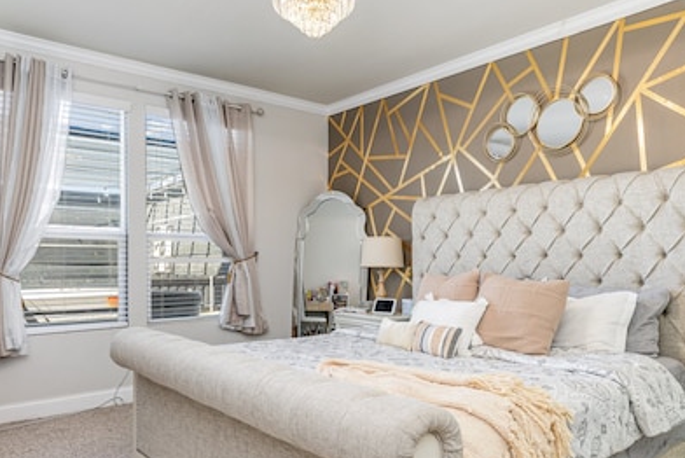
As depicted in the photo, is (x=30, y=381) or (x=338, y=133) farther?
(x=338, y=133)

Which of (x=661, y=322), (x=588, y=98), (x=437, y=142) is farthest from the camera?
(x=437, y=142)

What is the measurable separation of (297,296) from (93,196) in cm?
186

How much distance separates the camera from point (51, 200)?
3692mm

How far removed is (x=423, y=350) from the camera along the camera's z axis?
8.71 ft

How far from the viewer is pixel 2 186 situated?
352cm

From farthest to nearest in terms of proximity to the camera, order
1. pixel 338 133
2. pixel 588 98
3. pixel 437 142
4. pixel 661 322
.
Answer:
pixel 338 133 > pixel 437 142 > pixel 588 98 > pixel 661 322

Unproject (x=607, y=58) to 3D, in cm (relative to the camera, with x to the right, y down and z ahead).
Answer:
(156, -99, 315)

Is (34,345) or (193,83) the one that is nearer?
(34,345)

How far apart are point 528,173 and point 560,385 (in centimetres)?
193

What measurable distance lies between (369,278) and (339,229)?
535mm

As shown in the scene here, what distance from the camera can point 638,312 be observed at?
2584 mm

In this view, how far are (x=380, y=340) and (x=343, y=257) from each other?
72.8 inches

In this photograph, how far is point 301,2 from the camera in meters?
2.21

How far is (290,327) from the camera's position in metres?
4.88

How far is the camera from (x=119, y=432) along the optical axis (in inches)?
130

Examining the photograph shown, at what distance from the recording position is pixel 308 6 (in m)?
2.21

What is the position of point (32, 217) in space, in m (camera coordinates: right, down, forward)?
(-2.06, -0.06, 3.61)

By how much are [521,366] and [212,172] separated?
118 inches

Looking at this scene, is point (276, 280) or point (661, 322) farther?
point (276, 280)

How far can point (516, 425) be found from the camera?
1484mm

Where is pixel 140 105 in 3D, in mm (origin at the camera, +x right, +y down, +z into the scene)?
(-1539, -929, 4190)

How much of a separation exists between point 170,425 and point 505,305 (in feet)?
5.71
